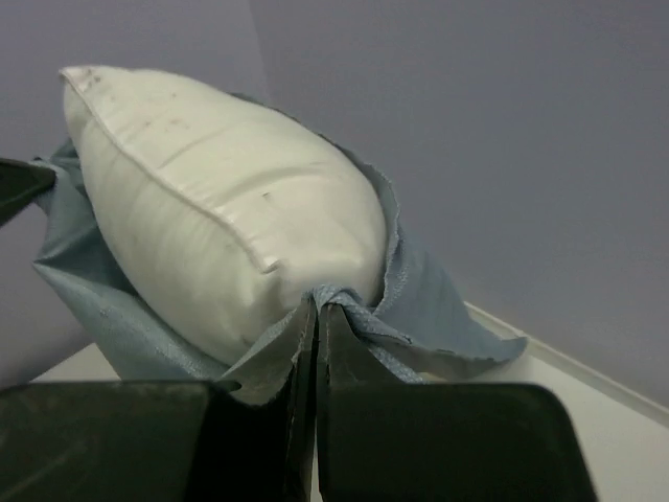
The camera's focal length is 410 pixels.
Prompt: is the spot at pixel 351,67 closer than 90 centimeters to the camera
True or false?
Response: True

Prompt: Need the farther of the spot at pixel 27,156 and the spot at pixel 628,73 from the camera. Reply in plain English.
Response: The spot at pixel 27,156 is the more distant one.

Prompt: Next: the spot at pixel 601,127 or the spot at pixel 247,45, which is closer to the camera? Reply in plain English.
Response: Looks like the spot at pixel 601,127.

